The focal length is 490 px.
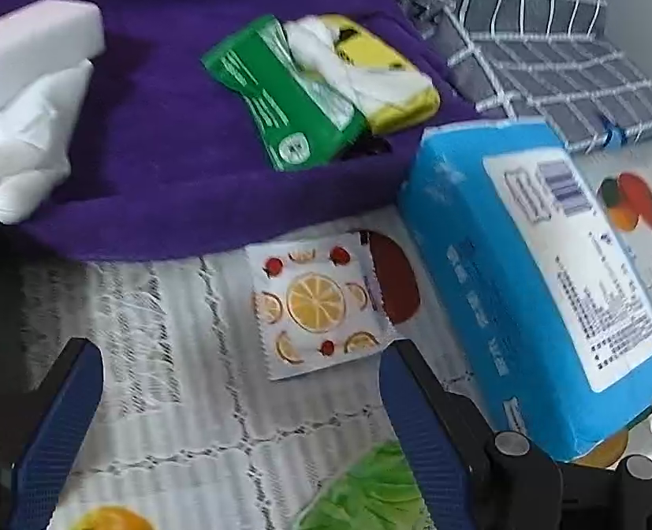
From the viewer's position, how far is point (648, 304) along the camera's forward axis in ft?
0.645

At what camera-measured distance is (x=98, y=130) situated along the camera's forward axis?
240 mm

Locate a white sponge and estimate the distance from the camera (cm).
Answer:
(20, 49), 18.5 cm

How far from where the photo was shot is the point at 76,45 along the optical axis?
0.207 meters

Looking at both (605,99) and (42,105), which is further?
(605,99)

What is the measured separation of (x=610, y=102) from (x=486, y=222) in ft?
0.813

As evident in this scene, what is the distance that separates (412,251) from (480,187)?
0.059m

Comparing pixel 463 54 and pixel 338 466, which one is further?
pixel 463 54

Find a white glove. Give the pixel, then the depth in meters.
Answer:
(28, 138), 0.179 meters

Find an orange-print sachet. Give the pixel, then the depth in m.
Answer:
(316, 304), 0.222 m

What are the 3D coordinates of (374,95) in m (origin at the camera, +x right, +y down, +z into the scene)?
(0.027, -0.086, 0.238)

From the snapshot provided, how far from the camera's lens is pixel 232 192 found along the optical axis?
202 millimetres

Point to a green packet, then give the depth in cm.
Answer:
(289, 102), 24.8 cm

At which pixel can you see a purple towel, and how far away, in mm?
(171,146), 246 mm

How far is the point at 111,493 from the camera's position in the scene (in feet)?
0.541

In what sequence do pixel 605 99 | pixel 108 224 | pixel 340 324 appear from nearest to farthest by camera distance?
pixel 108 224 < pixel 340 324 < pixel 605 99

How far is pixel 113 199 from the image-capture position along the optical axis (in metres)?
0.186

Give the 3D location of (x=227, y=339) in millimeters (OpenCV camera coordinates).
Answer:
(-42, 33, 208)

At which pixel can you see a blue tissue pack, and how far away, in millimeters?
[537, 280], 187 millimeters

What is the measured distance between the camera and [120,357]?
7.55 inches

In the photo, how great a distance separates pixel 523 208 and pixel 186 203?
14.7cm

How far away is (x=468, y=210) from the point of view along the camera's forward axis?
201mm

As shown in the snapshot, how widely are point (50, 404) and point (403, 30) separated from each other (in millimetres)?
301
